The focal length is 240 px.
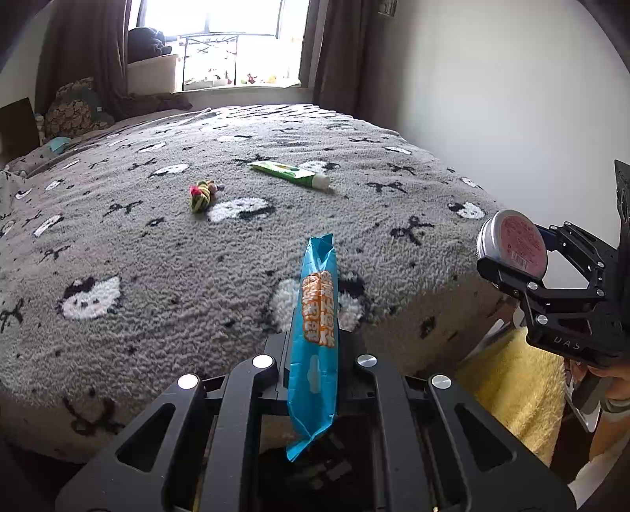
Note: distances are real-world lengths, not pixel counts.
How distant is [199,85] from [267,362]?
1993mm

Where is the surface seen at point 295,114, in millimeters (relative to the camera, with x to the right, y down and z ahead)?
(-95, -661, 1015)

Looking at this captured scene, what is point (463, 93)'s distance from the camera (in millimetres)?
1015

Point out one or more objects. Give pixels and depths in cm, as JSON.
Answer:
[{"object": "blue wrapper", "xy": [317, 334], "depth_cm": 7.2}, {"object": "knotted toy", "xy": [203, 195], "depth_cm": 30.8}, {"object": "green tube", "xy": [291, 173], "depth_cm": 41.6}]

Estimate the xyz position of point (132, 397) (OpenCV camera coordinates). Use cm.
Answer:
(-15.2, 12.0, 13.0)

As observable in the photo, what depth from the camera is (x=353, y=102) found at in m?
1.63

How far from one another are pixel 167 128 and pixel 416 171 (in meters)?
0.90

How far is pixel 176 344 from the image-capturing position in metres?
0.17

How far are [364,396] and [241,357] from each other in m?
0.14

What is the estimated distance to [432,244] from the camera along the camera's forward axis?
0.30m

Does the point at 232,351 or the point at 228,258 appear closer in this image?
the point at 232,351

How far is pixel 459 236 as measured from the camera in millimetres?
326

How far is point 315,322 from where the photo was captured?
7.5 cm

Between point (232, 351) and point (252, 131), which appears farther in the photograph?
point (252, 131)

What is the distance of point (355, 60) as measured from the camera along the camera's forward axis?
139.6 cm

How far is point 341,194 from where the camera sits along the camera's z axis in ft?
1.27

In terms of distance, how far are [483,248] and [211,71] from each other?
247.5cm

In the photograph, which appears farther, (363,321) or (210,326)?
(363,321)
